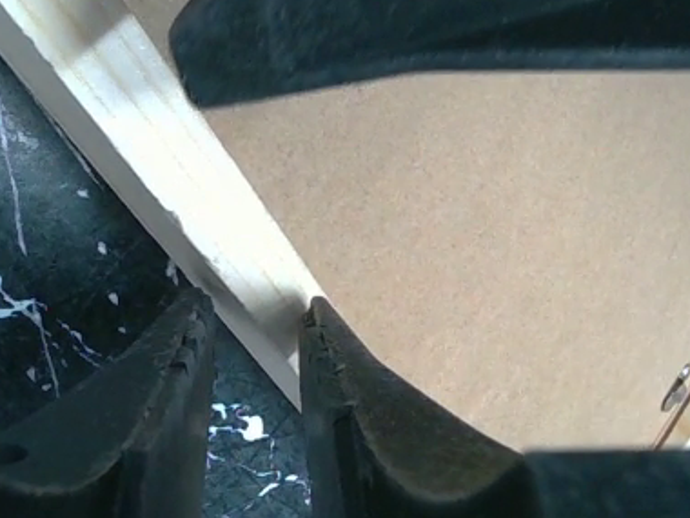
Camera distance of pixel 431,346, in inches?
7.9
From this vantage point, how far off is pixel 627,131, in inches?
9.4
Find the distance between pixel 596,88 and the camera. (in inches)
8.7
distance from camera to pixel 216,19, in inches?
3.2
